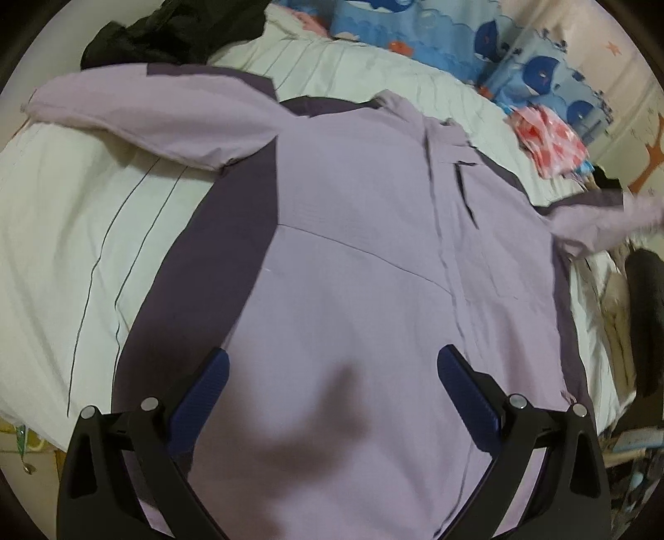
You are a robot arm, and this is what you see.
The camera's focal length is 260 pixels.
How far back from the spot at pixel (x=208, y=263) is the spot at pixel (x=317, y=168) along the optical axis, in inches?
about 2.2 inches
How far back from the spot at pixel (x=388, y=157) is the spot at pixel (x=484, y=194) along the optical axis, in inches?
about 2.3 inches
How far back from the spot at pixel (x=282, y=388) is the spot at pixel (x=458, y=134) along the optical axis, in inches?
about 9.5 inches
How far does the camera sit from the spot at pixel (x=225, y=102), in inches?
about 9.3 inches
